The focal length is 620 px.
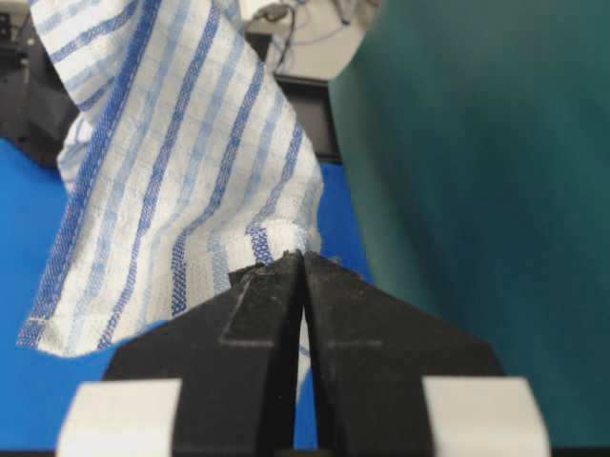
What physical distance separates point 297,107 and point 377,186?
0.593 feet

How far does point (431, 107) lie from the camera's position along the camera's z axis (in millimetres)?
638

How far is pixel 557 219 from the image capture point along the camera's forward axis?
1.493 ft

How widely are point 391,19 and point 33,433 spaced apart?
55.3 cm

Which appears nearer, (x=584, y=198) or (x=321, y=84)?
(x=584, y=198)

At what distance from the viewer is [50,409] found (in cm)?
49.8

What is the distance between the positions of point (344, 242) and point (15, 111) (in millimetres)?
384

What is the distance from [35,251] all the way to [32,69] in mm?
193

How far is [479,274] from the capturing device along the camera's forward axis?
1.801 ft

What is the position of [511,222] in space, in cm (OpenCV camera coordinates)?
(17.2, -1.3, 50.8)

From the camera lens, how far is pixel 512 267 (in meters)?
0.505

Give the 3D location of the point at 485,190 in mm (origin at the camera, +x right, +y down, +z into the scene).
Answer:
(162, -41, 546)

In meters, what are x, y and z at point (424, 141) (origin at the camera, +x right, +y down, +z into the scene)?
(0.128, -0.100, 0.643)

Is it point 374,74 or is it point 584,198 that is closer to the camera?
point 584,198

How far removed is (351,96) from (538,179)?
0.352 metres

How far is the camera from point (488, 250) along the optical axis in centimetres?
53.8

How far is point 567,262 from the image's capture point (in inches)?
17.49

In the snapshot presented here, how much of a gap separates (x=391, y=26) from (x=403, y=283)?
0.960ft

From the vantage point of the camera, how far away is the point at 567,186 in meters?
0.445

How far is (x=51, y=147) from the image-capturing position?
64.4 centimetres

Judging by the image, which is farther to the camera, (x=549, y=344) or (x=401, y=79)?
(x=401, y=79)
